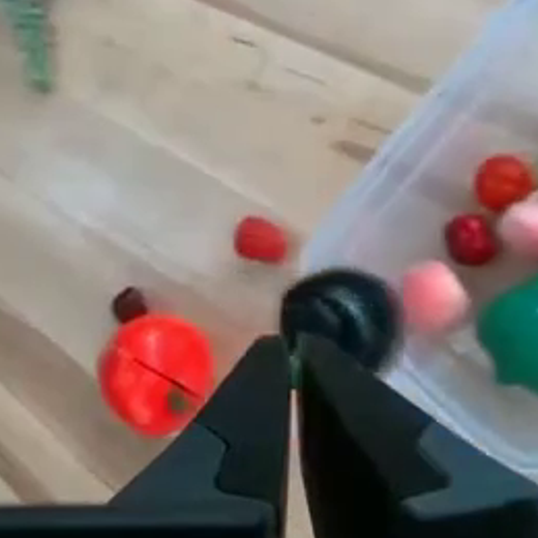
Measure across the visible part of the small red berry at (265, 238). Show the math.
True size: about 2.7 cm
Endpoints: (234, 238), (286, 238)
Size in pixels = 286 - 234 = 52 px
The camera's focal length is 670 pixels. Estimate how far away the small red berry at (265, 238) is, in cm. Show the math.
Distance = focal length * true size / size in pixels = 670 * 2.7 / 52 = 34.8 cm
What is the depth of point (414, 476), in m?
0.06
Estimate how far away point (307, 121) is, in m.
0.36
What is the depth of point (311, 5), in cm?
37.7
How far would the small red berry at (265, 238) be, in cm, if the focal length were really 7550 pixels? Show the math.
Distance = focal length * true size / size in pixels = 7550 * 2.7 / 52 = 392.0 cm
